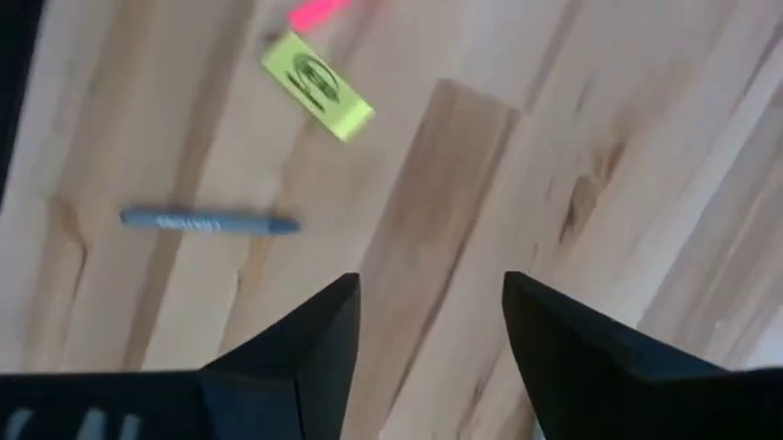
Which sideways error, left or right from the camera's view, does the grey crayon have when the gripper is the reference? left
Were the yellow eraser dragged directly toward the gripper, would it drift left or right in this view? right
